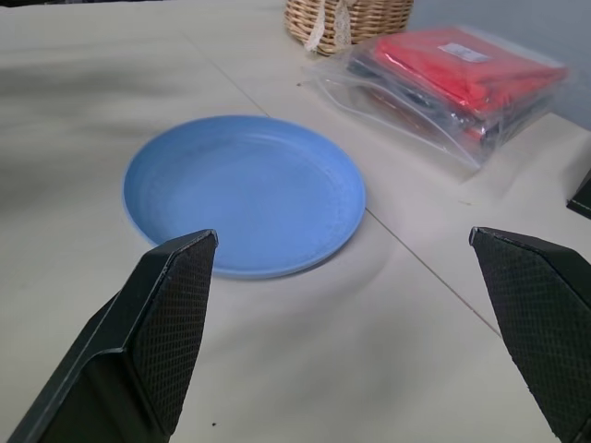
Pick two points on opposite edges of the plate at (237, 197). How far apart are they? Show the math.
Real size ≈ 19.3 cm
Endpoints: (123, 197), (365, 197)
Size in the image = 365 - 123 = 242 px
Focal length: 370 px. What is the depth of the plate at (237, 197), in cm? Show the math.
Distance = focal length × real size / size in the image = 370 × 19.3 / 242 = 29.5 cm
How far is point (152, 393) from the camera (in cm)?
6.4
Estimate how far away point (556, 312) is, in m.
0.069
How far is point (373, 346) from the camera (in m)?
0.229
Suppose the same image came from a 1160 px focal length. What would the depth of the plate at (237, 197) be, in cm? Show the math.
Distance = focal length × real size / size in the image = 1160 × 19.3 / 242 = 92.5 cm
